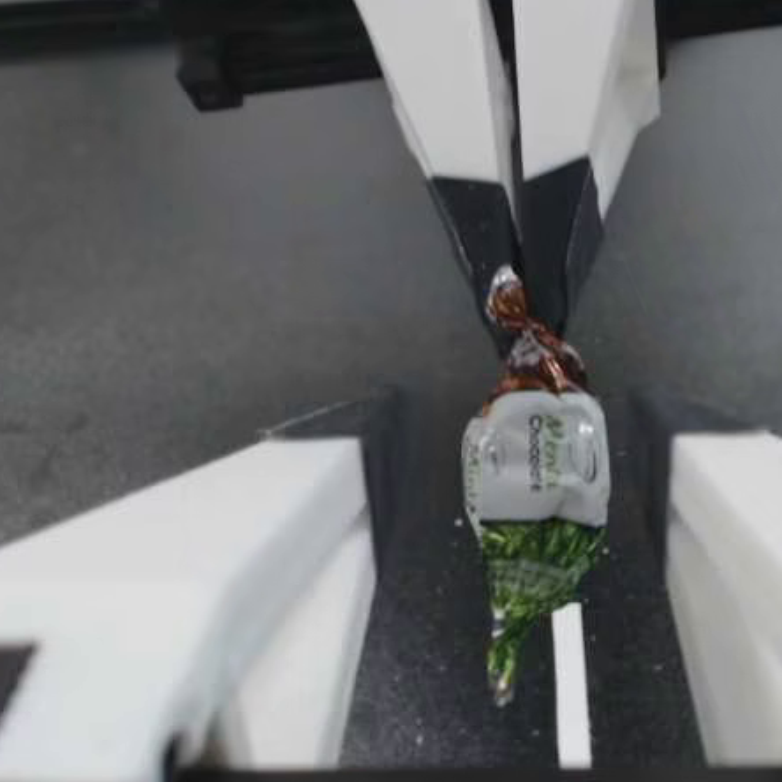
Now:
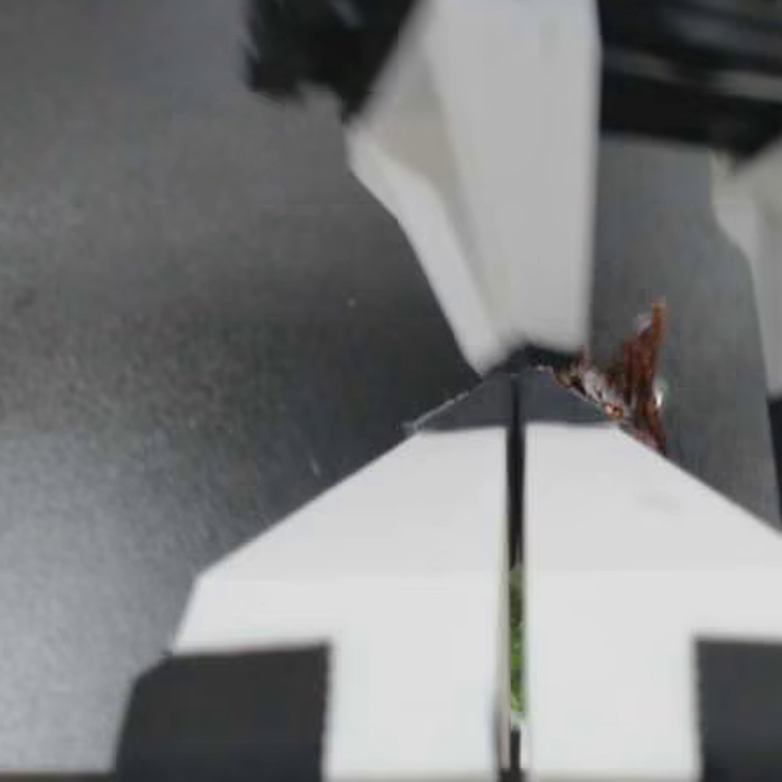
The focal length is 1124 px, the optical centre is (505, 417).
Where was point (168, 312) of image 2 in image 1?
[205, 423]
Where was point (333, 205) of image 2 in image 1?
[351, 313]
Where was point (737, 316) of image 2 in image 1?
[733, 376]
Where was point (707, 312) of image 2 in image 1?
[705, 376]
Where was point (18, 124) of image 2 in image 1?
[64, 271]
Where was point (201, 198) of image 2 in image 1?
[231, 319]
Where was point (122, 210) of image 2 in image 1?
[160, 337]
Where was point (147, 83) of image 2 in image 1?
[177, 225]
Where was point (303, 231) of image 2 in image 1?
[325, 339]
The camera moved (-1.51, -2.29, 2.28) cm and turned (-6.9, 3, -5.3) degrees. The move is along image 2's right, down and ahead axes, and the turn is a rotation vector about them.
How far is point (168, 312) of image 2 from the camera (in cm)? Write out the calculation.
Same point in image 1: (205, 423)
Lens distortion: small
With the camera's turn undone = (205, 423) rotated by (6.9, -3, 5.3) degrees = (145, 255)
Shift in y = 255 - 312 = -57 px
Pixels from centre = 255 - 417 = -162 px
Depth = (focal length * move down - pixels from centre * move ahead) / shift = (1124 * (-2.29) - (-162) * 2.28) / (-57) = (-2573.96 - (-369.36)) / (-57) = -2204.6 / (-57) = 38.7 cm
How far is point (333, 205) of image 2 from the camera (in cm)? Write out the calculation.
Same point in image 1: (351, 313)
Lens distortion: small
With the camera's turn undone = (351, 313) rotated by (6.9, -3, 5.3) degrees = (304, 156)
Shift in y = 156 - 205 = -49 px
Pixels from centre = 156 - 417 = -261 px
Depth = (focal length * move down - pixels from centre * move ahead) / shift = (1124 * (-2.29) - (-261) * 2.28) / (-49) = (-2573.96 - (-595.08)) / (-49) = -1978.88 / (-49) = 40.4 cm
